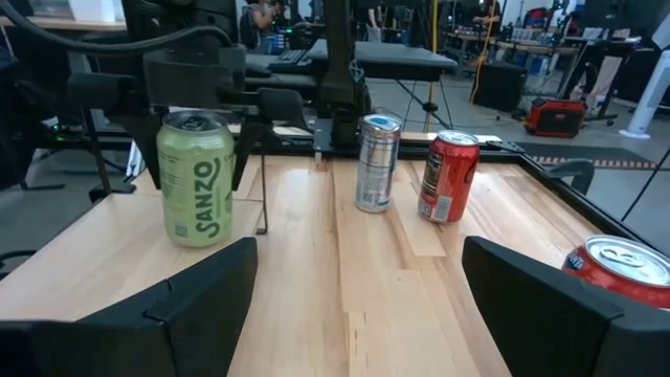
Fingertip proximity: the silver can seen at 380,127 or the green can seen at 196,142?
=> The green can.
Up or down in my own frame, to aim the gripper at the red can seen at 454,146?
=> Down.
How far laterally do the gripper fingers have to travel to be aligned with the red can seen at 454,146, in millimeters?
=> Right: 146 millimetres.
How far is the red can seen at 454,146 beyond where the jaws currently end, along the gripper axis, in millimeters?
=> 331 millimetres.
